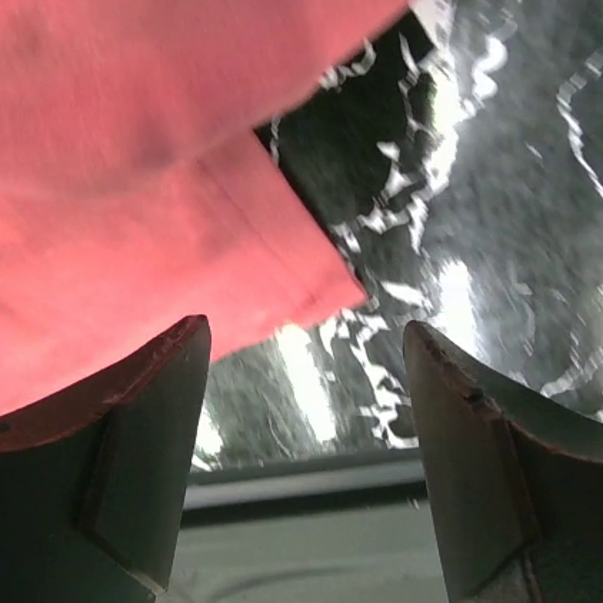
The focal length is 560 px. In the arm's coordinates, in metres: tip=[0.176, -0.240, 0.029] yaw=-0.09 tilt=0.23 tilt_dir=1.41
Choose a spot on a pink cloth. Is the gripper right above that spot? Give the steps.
Pink cloth: pixel (160, 217)
Going straight down, the gripper lands at: (306, 289)
Offset right in the image: about -0.039 m
Offset up in the image: about 0.025 m
Image right, in the arm's axes = (cos(yaw), sin(yaw)) = (cos(-0.09), sin(-0.09)) = (0.996, -0.090)
Image up, in the arm's axes = (-sin(yaw), cos(yaw)) = (0.090, 0.996)
Move = offset right * image right + offset up * image up = -0.039 * (0.996, -0.090) + 0.025 * (0.090, 0.996) = (-0.037, 0.028) m
Goal = tip + move = (0.176, -0.240) + (-0.037, 0.028) = (0.139, -0.212) m
Distance to move = sqrt((-0.037)^2 + 0.028^2) = 0.046 m
Lined up (within 0.02 m)? 0.046 >= 0.02, so no
